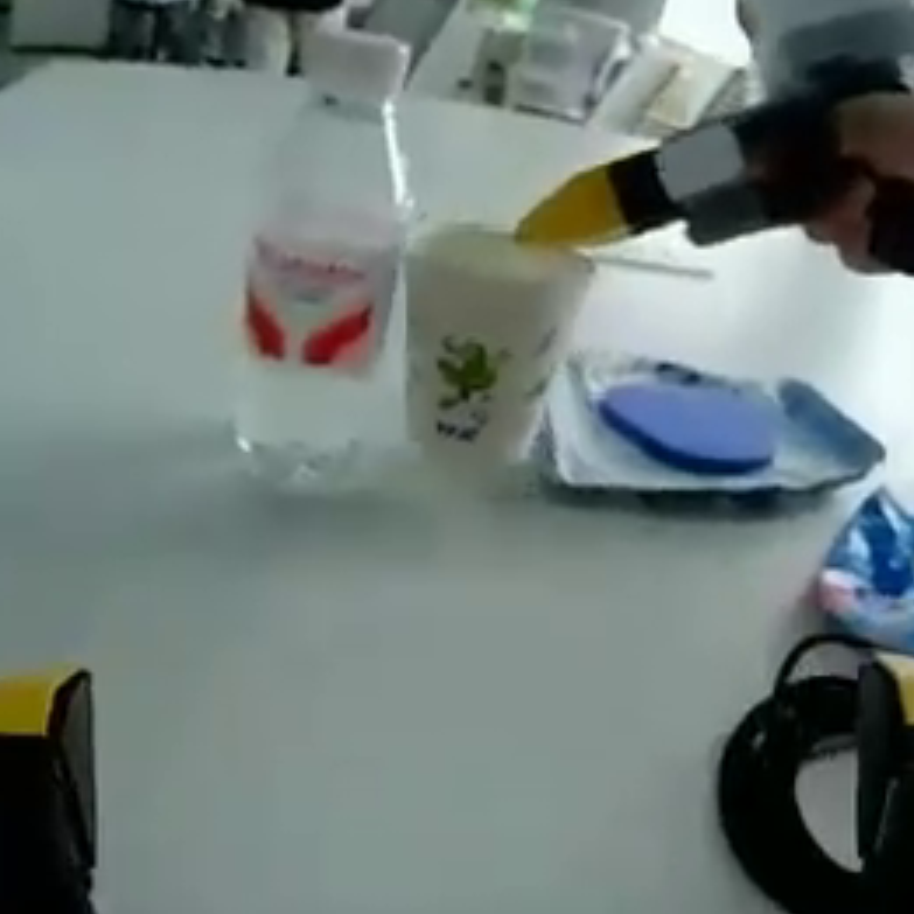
> Measured side to side, is the white paper cup at 495,302 larger than 4 centimetres? (yes/no)
Yes
> how long is the thing, the white paper cup at 495,302
(in centimeters) Number only.
9.3
> Estimate how far from the lens the white paper cup at 495,302 is. (in centimeters) Number only.
26.2
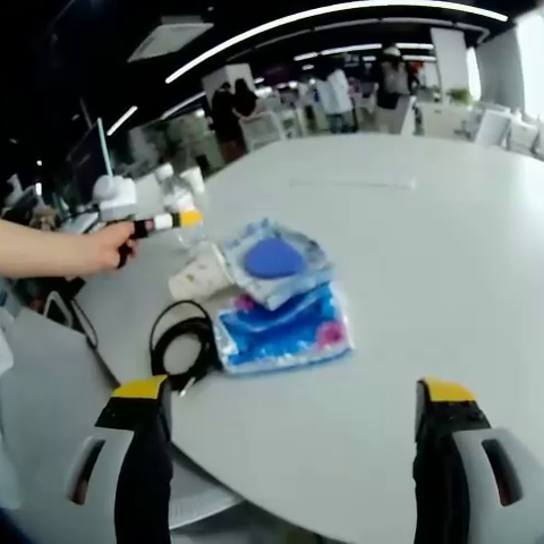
> Measured side to side, is the paper cup at 204,277 larger than 9.3 centimetres? (yes/no)
No
> Estimate how far from the lens the white strip at 134,108 is. (in centimeters) Number only.
325.2
